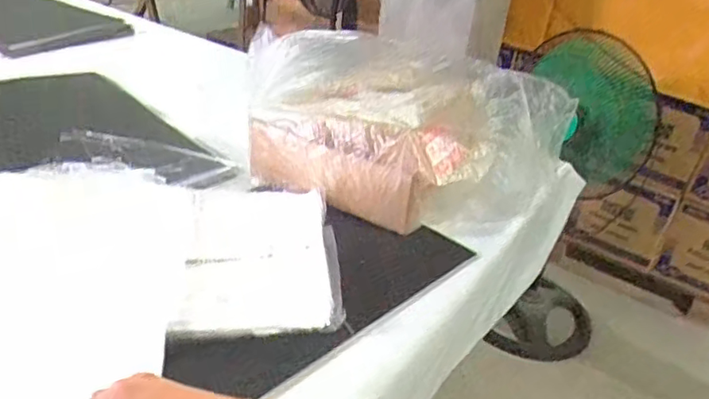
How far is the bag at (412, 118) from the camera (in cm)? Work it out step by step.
Edge pixels: (249, 91), (558, 166)
Physical size ≈ 38.5 cm
Size in pixels = √((558 − 249)² + (166 − 91)²) = 318 px
Focal length ≈ 610 px
Distance = focal length × physical size ÷ size in pixels = 610 × 38.5 ÷ 318 = 73.9 cm
